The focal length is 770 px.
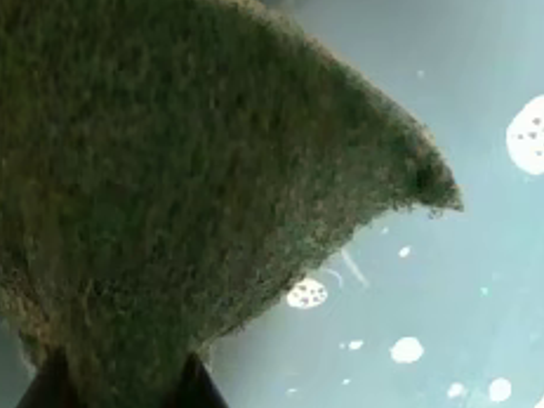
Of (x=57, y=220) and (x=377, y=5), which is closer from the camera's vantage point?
(x=57, y=220)

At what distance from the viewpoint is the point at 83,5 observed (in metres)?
0.085

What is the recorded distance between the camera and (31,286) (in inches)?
3.54

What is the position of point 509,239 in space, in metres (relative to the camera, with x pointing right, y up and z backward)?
(0.045, -0.006, -0.161)

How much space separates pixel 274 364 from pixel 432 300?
3.3 cm

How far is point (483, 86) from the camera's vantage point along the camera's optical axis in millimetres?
148

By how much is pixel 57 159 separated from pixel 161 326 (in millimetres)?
22

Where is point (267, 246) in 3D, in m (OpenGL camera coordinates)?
(-0.001, -0.005, -0.094)

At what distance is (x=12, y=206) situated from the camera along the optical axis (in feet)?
0.291

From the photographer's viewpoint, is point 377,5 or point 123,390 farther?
point 377,5

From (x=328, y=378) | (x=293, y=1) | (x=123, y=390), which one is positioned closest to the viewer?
(x=123, y=390)

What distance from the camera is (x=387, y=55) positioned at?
14.0cm

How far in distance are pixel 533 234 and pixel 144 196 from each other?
99mm

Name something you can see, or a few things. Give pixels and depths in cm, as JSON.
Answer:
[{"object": "green sponge", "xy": [151, 166], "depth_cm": 8.8}]

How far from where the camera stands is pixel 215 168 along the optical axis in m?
0.090

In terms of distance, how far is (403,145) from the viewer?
103 mm

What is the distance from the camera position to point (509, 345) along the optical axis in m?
0.170

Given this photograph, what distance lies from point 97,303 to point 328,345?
80mm
